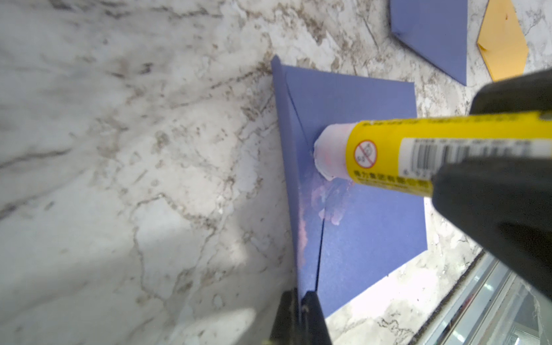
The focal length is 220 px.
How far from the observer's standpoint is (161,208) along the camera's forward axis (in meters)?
0.077

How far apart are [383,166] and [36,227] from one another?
9.6 centimetres

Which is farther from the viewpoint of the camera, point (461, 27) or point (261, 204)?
point (461, 27)

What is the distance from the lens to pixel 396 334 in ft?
0.437

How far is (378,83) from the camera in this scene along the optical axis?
0.118 metres

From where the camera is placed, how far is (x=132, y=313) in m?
0.073

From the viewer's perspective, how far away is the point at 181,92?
80 millimetres

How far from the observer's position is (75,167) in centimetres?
6.7

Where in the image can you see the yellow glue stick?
(456, 147)

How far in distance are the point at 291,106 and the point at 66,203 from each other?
0.251 ft

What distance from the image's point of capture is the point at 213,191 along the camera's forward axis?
84mm

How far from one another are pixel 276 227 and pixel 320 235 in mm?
21

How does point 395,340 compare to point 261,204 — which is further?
point 395,340

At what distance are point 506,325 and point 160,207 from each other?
333mm

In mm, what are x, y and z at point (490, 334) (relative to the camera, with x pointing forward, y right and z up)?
(190, 201, -142)

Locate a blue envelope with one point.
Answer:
(370, 212)

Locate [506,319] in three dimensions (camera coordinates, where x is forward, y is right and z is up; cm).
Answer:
(20.8, 23.8, -14.2)

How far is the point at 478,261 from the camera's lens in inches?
7.48

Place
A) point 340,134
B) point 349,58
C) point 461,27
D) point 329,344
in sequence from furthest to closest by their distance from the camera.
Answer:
point 461,27 → point 349,58 → point 340,134 → point 329,344
